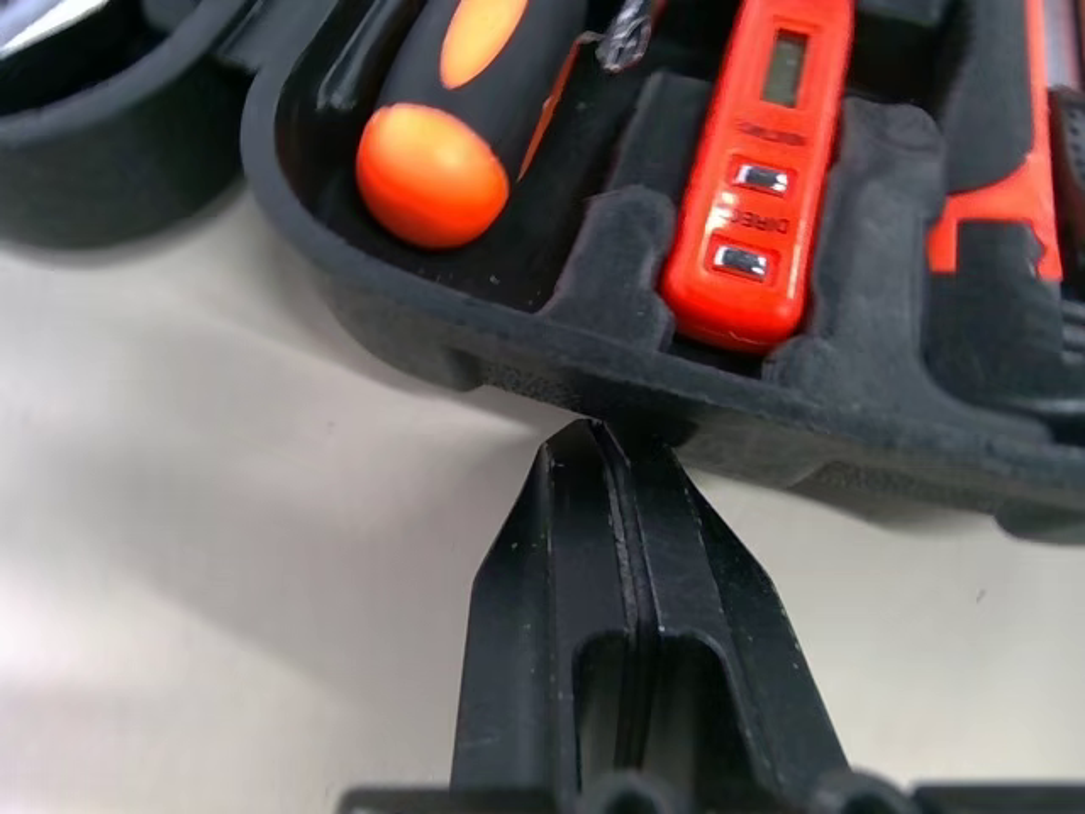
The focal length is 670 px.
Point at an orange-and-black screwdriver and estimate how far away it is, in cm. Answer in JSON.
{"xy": [480, 72], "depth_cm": 9.6}
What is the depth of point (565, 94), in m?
0.12
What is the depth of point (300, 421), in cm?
10.1
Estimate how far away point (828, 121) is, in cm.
9.7
